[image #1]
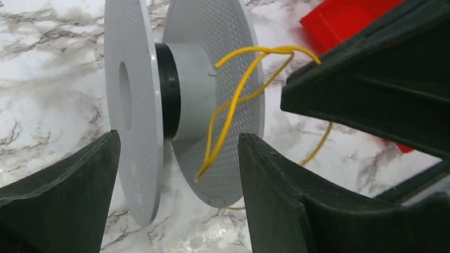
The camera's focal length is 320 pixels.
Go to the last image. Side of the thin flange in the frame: left.
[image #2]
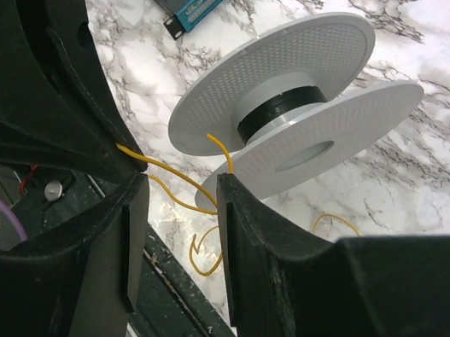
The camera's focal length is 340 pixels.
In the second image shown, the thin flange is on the right.
